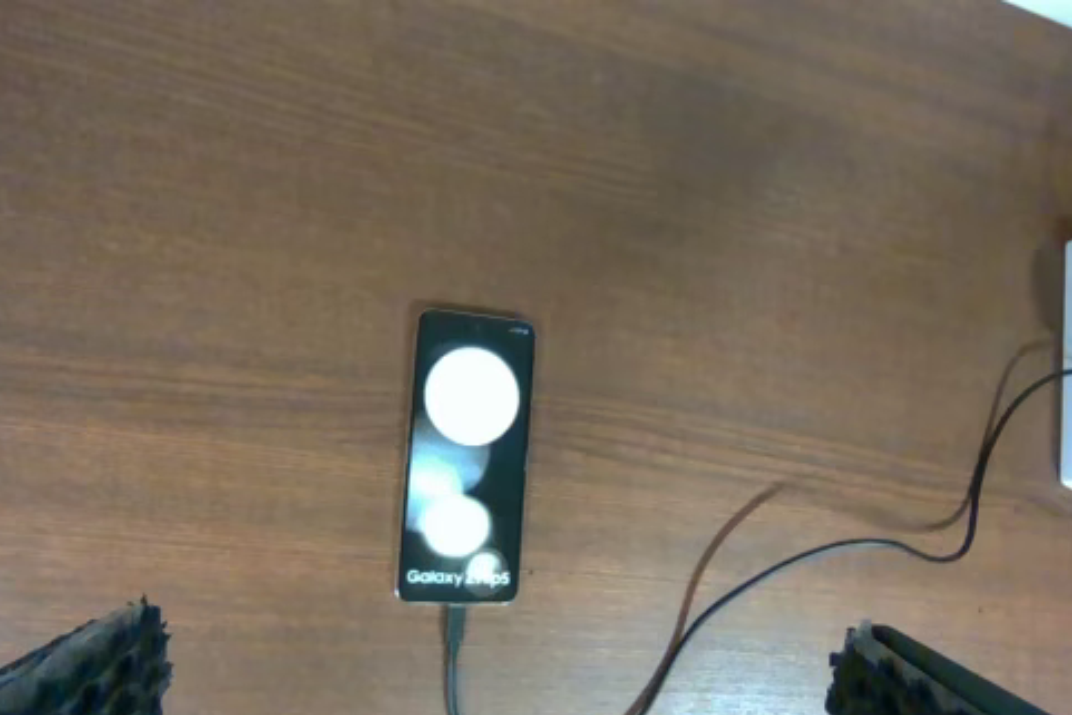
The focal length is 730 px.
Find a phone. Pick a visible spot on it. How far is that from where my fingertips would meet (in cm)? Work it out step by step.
Where the fingertips would meet: at (509, 657), depth ≈ 9.5 cm
Phone: at (473, 375), depth ≈ 41.9 cm
Ahead = object depth - fingertip depth = 41.9 - 9.5 = 32.4 cm
Right of the fingertips ≈ -2.4 cm
Down from the fingertips ≈ -4.9 cm
Distance = √(ahead² + right² + down²) = √(32.4² + (-2.4)² + (-4.9)²) = 32.9 cm
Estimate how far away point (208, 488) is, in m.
0.377
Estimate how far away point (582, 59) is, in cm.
46.5
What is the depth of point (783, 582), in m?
0.482
